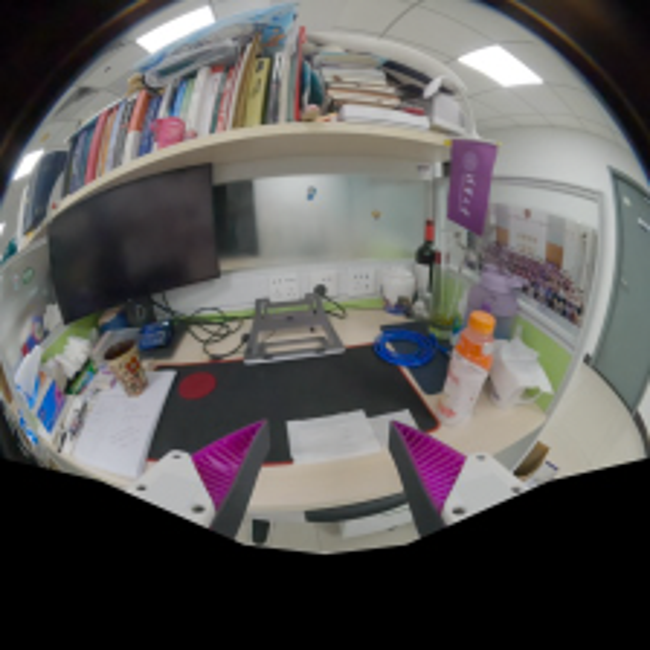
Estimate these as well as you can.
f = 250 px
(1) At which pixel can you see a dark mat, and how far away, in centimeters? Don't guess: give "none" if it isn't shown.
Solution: (277, 393), 46.5 cm
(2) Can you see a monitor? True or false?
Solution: true
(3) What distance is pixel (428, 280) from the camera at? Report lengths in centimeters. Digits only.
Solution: 72.0
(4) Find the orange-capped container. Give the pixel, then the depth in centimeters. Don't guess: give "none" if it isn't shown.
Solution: (468, 372), 31.5 cm
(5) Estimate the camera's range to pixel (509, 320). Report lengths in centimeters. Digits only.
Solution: 40.0
